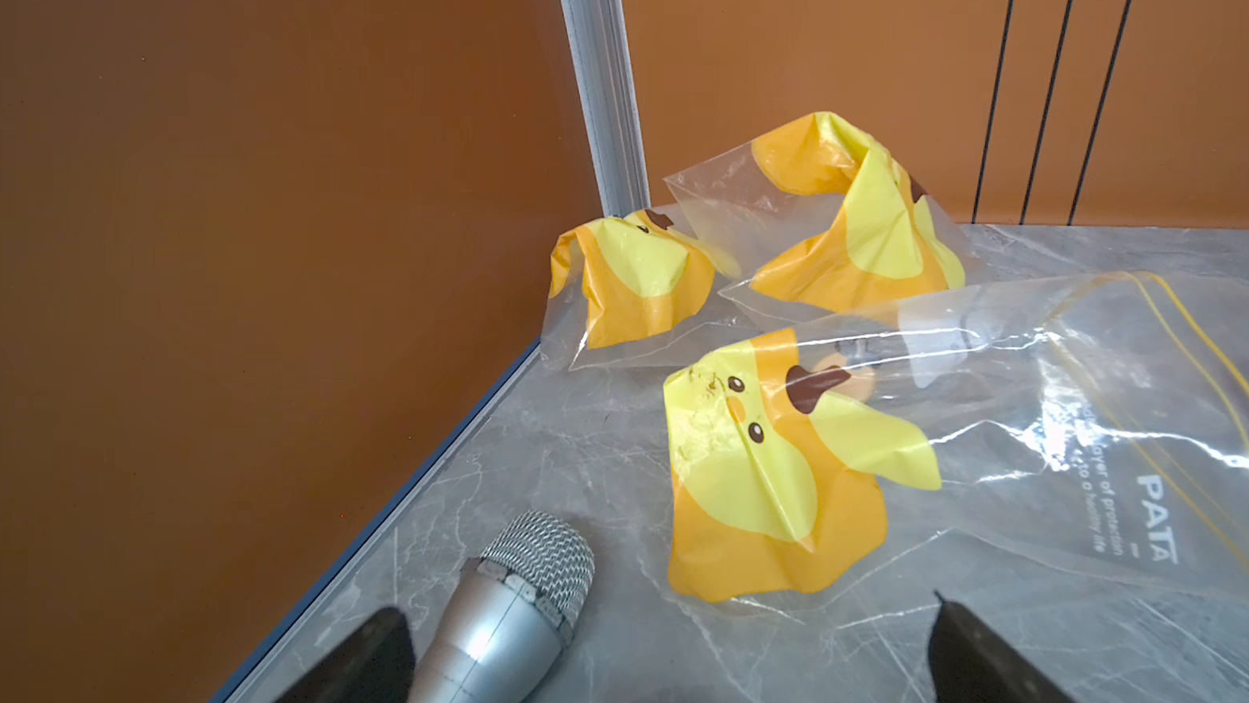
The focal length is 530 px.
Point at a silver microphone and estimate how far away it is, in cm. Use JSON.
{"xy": [505, 621], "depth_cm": 17.9}
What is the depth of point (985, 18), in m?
0.409
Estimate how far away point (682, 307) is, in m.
0.298
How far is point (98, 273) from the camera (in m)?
0.203
